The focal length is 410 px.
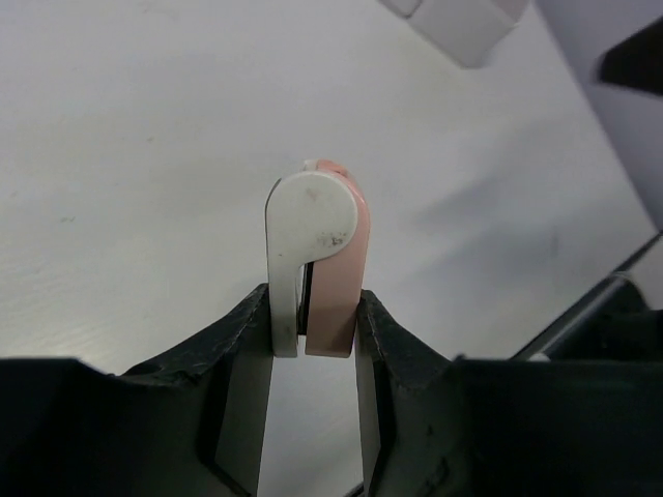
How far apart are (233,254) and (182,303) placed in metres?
0.05

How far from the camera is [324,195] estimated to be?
0.12 meters

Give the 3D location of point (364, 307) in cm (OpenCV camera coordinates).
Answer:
(1.0, 1.6, 12.2)

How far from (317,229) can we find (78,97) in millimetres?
241

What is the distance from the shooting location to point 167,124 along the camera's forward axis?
29.0cm

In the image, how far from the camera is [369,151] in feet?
1.22

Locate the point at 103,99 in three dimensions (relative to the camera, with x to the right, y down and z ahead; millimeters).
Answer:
(-155, -104, 274)

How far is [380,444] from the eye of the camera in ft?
0.23

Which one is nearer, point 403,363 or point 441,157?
point 403,363

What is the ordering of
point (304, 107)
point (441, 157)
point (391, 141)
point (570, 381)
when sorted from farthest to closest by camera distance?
point (441, 157), point (391, 141), point (304, 107), point (570, 381)

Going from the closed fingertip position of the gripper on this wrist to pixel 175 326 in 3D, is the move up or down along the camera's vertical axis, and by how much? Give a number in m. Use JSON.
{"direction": "down", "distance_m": 0.030}

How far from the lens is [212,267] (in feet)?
0.91

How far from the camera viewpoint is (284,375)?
0.28 meters

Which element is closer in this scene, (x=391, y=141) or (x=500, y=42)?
(x=391, y=141)

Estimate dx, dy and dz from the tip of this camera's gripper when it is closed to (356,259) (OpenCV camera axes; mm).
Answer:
(14, -14, -23)

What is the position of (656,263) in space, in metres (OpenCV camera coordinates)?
(0.440, 0.015, 0.545)

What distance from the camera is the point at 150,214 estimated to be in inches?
10.53

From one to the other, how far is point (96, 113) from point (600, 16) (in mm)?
671

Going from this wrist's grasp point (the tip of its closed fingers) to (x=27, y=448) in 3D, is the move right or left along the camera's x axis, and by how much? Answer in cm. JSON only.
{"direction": "left", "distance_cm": 1.9}

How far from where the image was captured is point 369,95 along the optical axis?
0.39 m

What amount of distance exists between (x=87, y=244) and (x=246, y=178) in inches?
4.56

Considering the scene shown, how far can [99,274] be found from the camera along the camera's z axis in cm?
24.4

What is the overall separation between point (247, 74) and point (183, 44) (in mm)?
52

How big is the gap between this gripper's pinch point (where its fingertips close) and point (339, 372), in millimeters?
164

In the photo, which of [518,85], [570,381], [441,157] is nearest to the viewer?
[570,381]

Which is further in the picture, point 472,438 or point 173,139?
point 173,139
